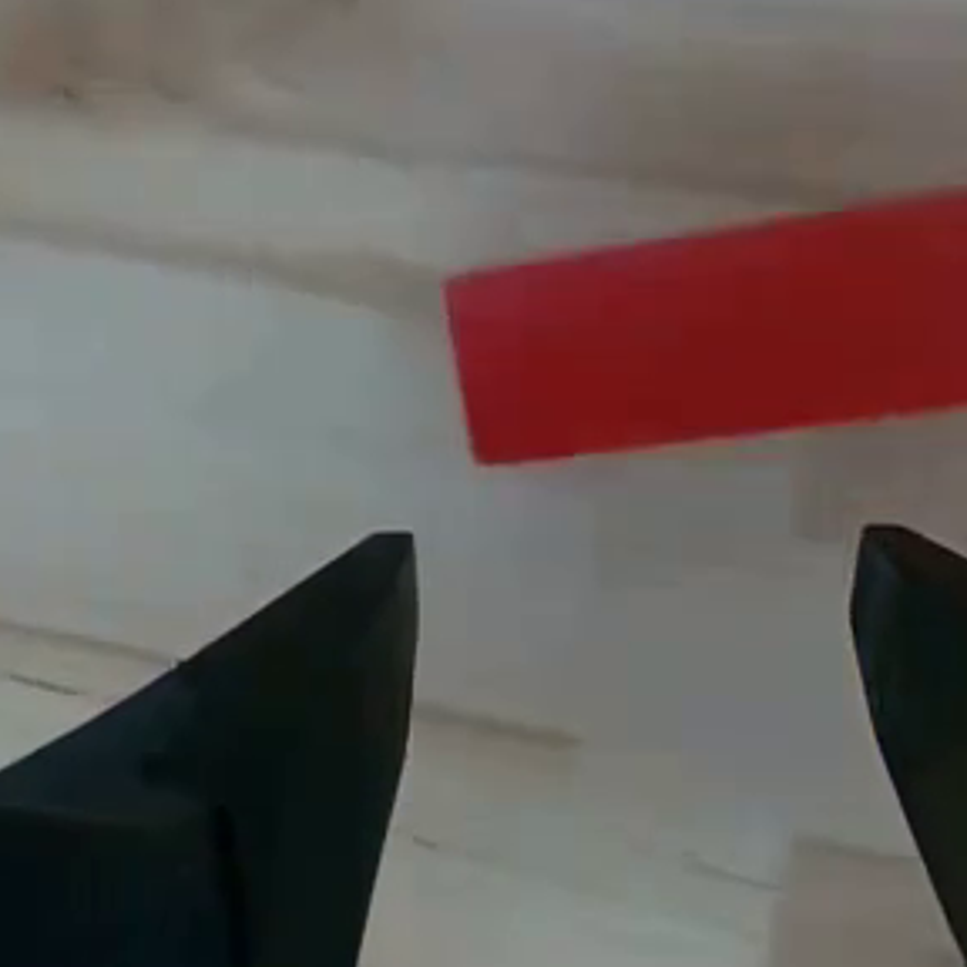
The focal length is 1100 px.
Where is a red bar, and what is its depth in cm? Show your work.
Pixel: (780, 317)
Edges: (764, 222), (794, 431)
Size in the image = √((794 − 764)² + (431 − 222)²) = 211 px
True size ≈ 2.7 cm
Depth = focal length × true size ÷ size in the image = 1100 × 2.7 ÷ 211 = 14.1 cm
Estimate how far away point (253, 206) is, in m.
0.17
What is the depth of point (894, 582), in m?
0.10
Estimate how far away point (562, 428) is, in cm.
14.8
